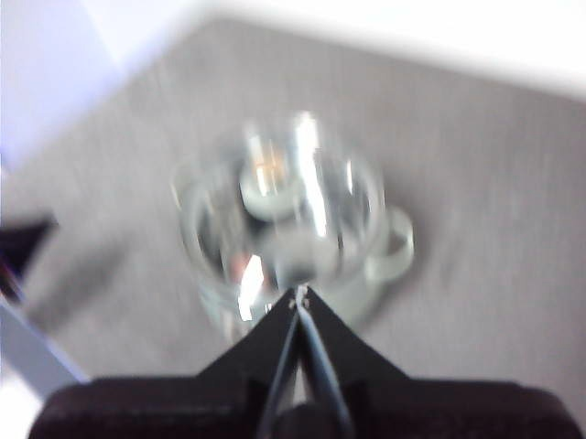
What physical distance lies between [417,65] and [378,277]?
1.798 feet

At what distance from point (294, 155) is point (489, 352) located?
1.091 feet

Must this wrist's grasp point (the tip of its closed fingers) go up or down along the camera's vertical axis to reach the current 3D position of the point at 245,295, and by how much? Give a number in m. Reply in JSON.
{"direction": "down", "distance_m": 0.052}

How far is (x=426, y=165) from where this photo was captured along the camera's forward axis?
2.181 feet

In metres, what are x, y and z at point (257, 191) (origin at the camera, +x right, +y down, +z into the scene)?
(-0.045, -0.028, 0.440)

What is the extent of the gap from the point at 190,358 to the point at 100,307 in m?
0.164

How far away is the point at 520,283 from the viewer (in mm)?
521

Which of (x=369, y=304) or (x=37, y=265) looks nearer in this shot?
(x=369, y=304)

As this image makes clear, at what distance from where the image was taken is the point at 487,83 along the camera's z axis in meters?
0.754

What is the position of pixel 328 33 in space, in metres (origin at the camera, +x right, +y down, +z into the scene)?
(0.063, -0.418, 0.936)

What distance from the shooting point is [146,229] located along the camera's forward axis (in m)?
0.661

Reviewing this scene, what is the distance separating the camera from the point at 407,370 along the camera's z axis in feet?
1.561

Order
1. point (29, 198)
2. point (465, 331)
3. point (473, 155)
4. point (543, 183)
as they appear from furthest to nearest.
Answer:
point (29, 198) > point (473, 155) > point (543, 183) > point (465, 331)

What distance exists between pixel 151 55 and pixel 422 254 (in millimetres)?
793

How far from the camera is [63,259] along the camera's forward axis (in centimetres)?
64.5

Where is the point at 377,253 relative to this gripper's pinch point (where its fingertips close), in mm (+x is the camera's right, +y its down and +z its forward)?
(81, 11, 298)

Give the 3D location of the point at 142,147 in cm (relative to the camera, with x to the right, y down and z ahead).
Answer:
(-29.8, -13.3, 78.2)

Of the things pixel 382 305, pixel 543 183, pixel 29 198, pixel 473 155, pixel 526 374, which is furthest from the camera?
pixel 29 198

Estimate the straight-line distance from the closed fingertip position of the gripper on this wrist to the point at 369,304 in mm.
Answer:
359

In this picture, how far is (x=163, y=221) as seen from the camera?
26.23 inches

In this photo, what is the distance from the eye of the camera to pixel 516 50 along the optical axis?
73.7 centimetres

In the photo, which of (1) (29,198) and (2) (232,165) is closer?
(2) (232,165)

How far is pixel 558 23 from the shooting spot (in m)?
0.664

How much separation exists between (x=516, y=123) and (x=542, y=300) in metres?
0.325

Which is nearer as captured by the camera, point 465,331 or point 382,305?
point 465,331

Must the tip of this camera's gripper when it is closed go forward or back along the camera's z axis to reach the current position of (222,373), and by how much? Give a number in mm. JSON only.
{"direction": "back", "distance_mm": 56}

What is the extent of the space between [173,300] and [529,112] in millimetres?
645
